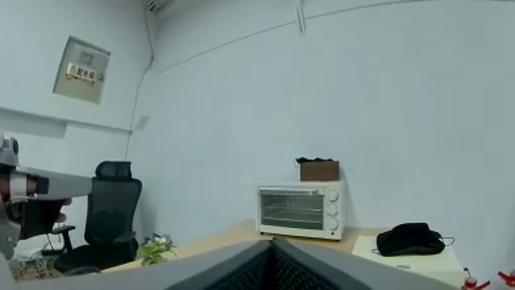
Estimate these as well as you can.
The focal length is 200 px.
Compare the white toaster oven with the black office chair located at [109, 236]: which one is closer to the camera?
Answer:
The white toaster oven.
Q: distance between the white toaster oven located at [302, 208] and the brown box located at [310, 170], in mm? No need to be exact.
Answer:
It's about 199 mm.
